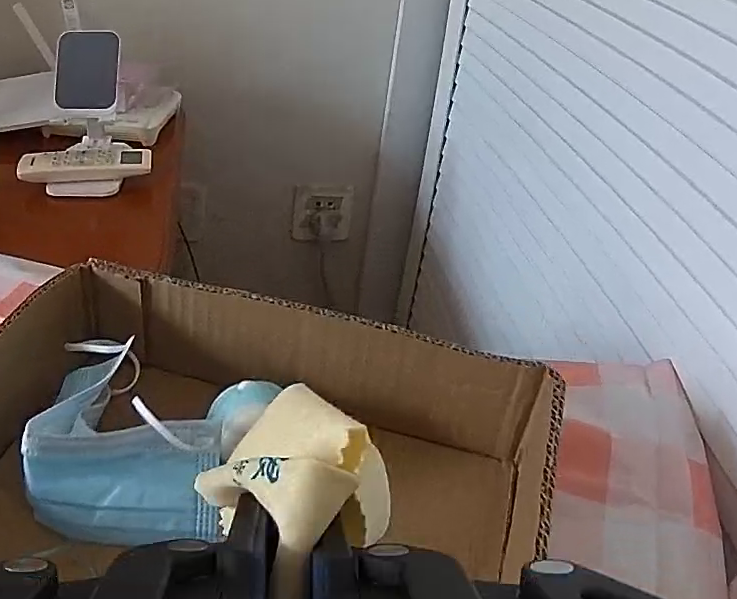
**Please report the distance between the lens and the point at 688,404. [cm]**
45 cm

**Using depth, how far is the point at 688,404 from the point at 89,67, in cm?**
60 cm

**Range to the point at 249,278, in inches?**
44 in

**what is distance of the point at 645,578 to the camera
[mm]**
332 mm

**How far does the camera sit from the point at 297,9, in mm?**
904 mm

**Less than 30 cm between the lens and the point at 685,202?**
No

